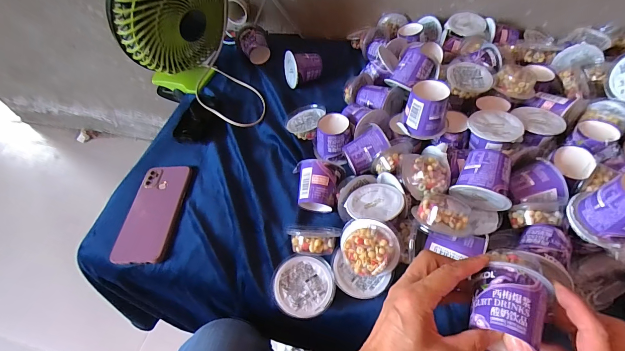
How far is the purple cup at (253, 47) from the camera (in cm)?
67.8
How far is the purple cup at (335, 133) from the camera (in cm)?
49.6
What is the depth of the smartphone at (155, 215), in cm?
47.0
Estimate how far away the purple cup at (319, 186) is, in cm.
43.6
